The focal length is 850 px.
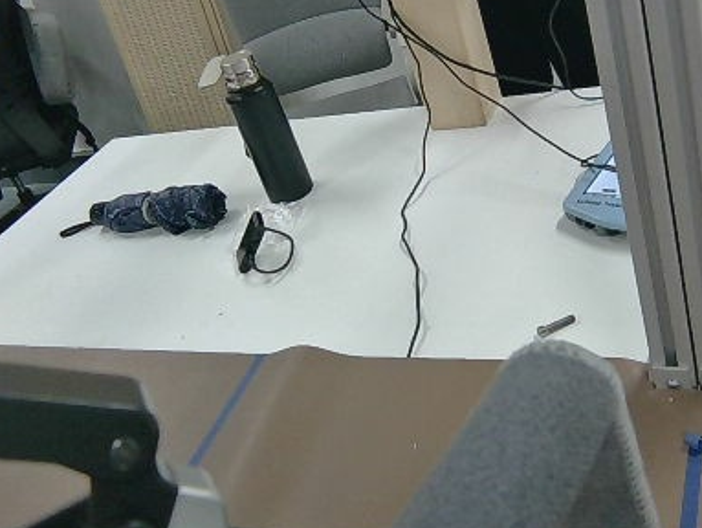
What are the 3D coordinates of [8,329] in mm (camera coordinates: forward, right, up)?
(1241, -476, -89)

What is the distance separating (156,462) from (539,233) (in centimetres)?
80.9

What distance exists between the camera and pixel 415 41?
123.8 centimetres

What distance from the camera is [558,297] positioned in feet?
2.987

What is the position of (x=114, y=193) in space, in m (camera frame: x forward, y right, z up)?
(1.504, -0.408, 0.124)

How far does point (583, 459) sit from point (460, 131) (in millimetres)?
1174

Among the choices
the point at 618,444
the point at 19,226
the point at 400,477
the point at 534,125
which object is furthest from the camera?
the point at 19,226

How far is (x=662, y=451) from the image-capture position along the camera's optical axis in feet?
1.912

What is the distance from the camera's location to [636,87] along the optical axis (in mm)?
478

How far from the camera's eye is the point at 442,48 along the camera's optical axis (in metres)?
1.234

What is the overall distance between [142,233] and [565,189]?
66.1 cm

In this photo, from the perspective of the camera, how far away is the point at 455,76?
1.174 m

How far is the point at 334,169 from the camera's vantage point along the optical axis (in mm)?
1321

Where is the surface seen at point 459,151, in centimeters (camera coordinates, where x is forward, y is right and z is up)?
(123.8, 16.0, 16.7)

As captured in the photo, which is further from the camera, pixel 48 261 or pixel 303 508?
pixel 48 261

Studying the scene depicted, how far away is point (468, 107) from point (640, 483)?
115.3 centimetres

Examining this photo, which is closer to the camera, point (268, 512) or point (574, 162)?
point (268, 512)

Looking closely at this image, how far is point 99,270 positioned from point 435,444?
78.0cm

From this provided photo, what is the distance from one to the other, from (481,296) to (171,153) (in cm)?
81.3

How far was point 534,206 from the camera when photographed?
1.062 m

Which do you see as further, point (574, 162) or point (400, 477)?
point (574, 162)

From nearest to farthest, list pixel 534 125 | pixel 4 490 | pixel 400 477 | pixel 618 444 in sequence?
pixel 618 444 < pixel 400 477 < pixel 4 490 < pixel 534 125

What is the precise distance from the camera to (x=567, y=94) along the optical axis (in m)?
1.268
